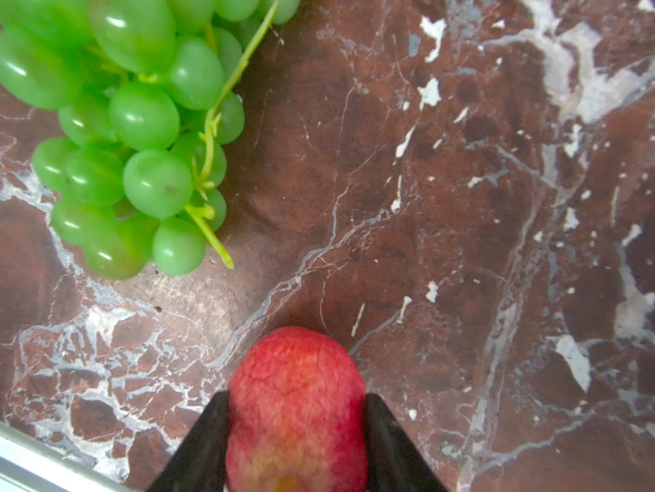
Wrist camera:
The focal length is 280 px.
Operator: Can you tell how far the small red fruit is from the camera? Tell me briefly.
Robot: About 8.4 centimetres from the camera.
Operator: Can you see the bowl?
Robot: No.
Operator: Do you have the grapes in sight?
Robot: Yes.
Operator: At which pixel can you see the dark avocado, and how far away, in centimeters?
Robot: This image doesn't seem to have a dark avocado in it.
